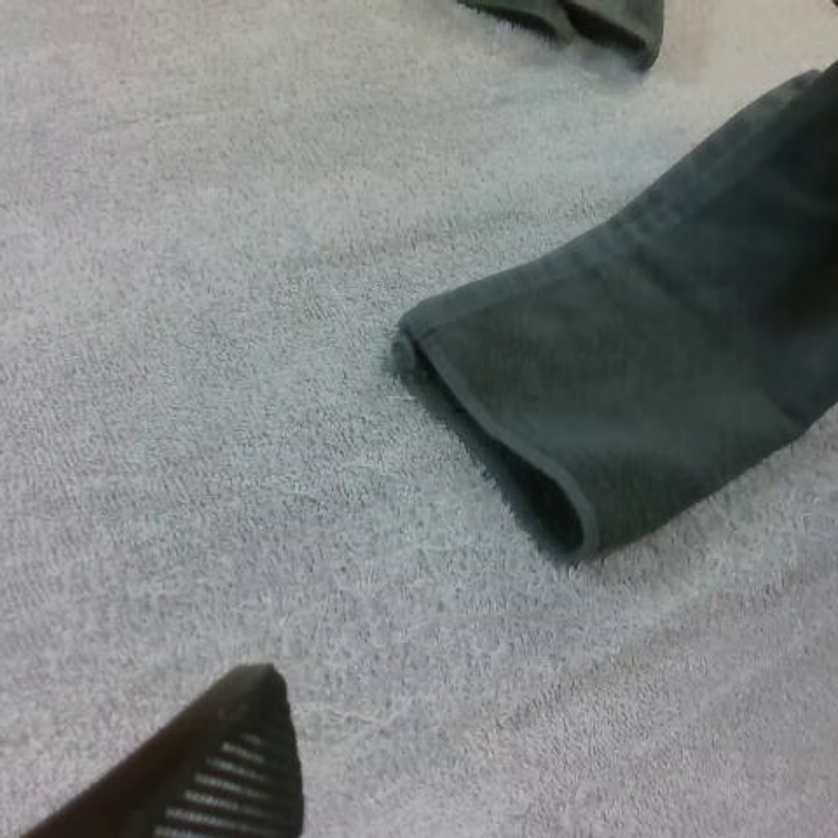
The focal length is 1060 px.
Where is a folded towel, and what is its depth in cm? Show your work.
Location: (697, 374)
Endpoints: (641, 195), (794, 439)
Size in pixels = sqrt((794 - 641)^2 + (439 - 195)^2) = 288 px
Physical size ≈ 12.4 cm
Depth = focal length * physical size / size in pixels = 1060 * 12.4 / 288 = 45.6 cm
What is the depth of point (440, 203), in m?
0.441
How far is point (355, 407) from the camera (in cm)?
36.9
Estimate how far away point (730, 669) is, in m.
0.367
